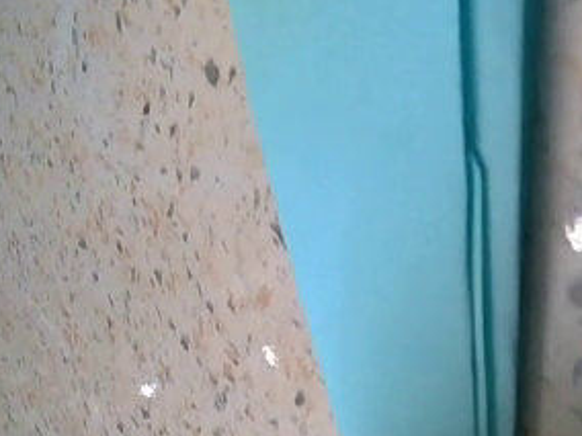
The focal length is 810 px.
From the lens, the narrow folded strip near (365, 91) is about 3 in away.
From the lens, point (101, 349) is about 7 in away.
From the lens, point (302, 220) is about 4 in away.
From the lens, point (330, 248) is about 3 in away.
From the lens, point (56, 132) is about 7 in away.
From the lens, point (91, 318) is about 7 in away.
